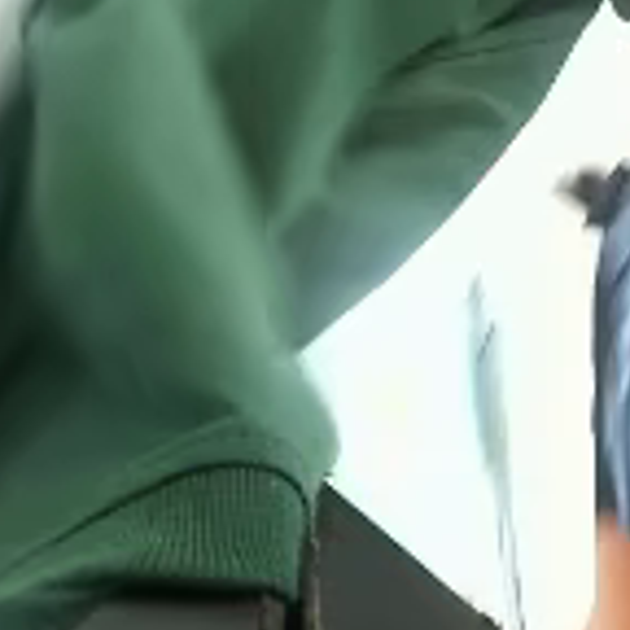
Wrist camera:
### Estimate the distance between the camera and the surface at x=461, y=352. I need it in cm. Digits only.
77.5

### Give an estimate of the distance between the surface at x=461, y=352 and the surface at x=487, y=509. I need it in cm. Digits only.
13.2

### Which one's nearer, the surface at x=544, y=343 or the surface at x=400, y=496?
surface at x=400, y=496

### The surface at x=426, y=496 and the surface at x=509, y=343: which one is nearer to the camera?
surface at x=426, y=496

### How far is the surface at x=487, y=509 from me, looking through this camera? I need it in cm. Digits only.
81.2

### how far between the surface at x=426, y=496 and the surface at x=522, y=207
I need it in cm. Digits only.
27.7

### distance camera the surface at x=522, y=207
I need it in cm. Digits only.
86.9

